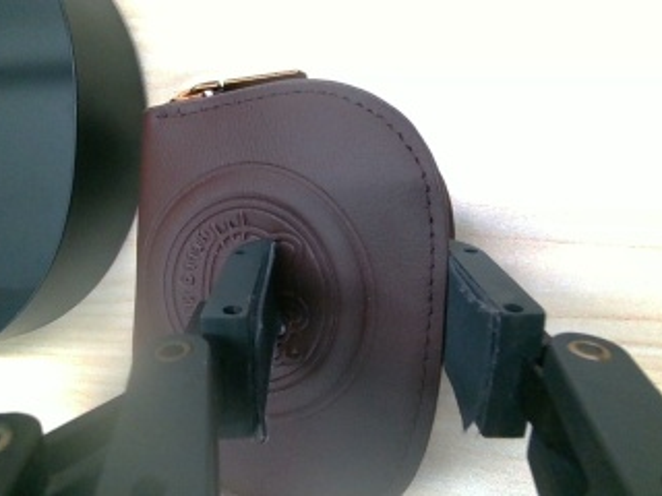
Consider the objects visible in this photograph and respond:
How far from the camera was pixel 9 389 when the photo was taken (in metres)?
0.160

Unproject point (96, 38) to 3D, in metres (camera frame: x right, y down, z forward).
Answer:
(-0.064, -0.057, 0.119)

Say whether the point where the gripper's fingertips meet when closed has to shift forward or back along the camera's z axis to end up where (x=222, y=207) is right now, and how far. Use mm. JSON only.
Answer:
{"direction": "back", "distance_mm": 18}

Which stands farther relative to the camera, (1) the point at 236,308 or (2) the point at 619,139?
(2) the point at 619,139

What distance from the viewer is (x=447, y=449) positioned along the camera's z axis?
13.4cm

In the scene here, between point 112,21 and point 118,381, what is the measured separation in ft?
0.380

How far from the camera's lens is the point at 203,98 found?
97 mm

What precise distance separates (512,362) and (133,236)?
12.1cm

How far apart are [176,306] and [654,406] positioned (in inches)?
3.34

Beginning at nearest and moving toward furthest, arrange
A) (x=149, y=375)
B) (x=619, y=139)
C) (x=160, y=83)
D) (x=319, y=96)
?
(x=149, y=375) < (x=319, y=96) < (x=619, y=139) < (x=160, y=83)

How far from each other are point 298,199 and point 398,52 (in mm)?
53

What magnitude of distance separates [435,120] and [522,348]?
0.075 m

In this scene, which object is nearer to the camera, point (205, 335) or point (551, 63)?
point (205, 335)

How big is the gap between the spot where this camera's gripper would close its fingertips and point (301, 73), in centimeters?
6.0

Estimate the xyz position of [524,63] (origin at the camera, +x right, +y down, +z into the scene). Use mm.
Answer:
(51, -49, 121)

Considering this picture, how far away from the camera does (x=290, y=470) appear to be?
10.2 centimetres

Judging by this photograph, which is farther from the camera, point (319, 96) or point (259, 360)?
point (319, 96)

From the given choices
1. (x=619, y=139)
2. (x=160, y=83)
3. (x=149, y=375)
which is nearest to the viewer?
(x=149, y=375)

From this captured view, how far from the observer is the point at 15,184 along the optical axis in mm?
149

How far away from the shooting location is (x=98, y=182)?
123 millimetres

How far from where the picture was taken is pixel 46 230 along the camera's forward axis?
149mm

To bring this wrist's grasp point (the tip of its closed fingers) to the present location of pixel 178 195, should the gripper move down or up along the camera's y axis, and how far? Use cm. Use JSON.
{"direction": "up", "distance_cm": 1.8}

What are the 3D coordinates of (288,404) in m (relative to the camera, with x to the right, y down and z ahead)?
(-0.010, 0.036, 0.103)

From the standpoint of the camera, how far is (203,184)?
0.096 m

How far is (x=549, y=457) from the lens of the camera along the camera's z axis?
67 millimetres

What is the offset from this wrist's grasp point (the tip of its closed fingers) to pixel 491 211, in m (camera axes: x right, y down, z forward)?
(0.040, -0.016, 0.013)
